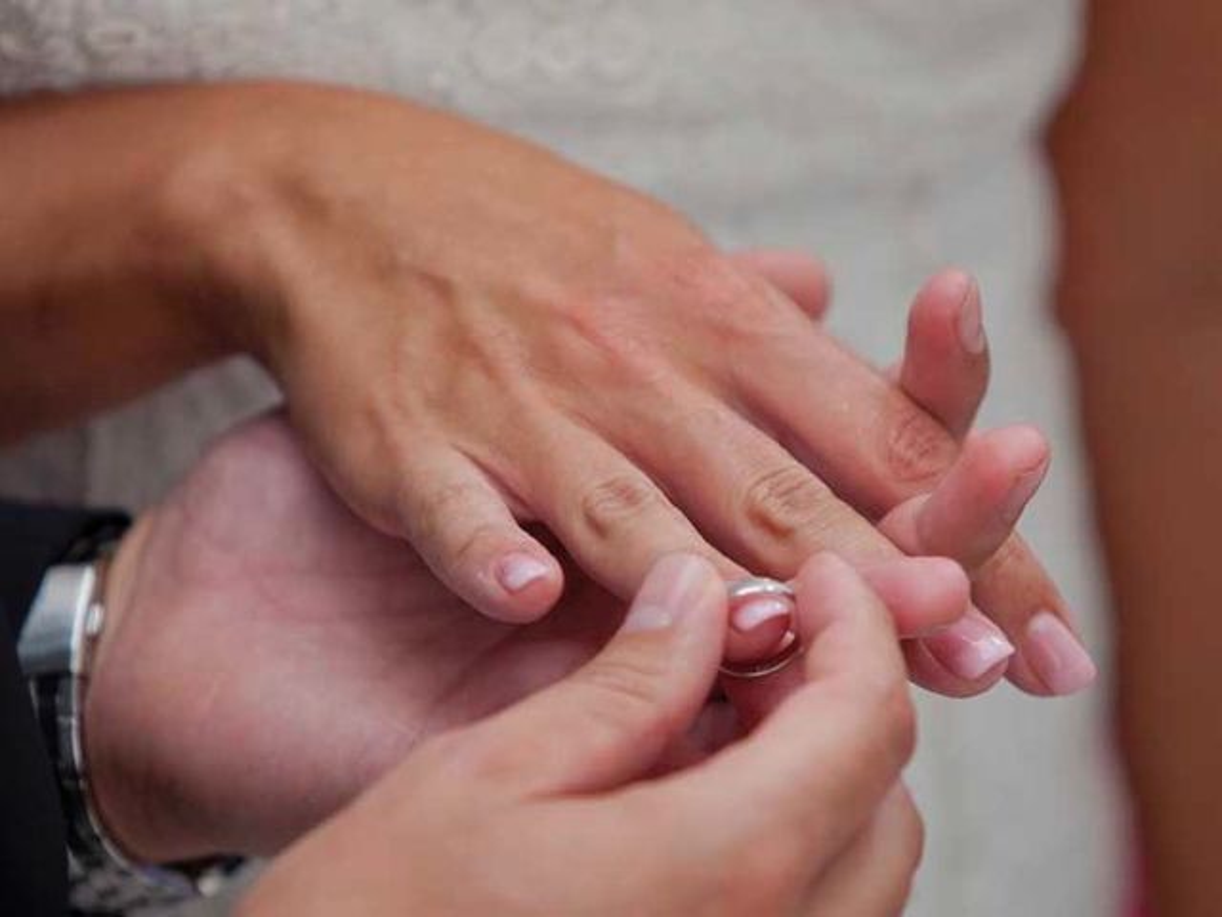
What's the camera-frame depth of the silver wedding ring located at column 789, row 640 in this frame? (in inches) 23.1 in from the camera.
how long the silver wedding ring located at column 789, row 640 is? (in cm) close to 2.0 cm
